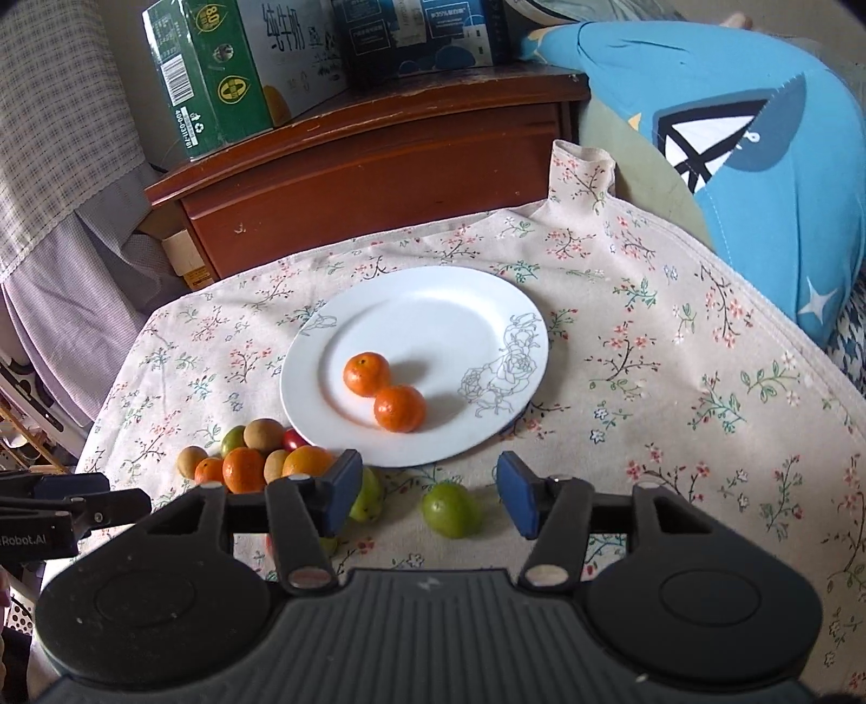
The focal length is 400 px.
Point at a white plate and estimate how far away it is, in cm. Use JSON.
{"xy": [461, 336], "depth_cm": 31.3}
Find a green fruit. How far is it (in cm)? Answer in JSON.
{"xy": [449, 509], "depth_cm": 19.5}
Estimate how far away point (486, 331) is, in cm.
31.1
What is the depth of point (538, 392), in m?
0.26
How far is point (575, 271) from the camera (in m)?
0.34
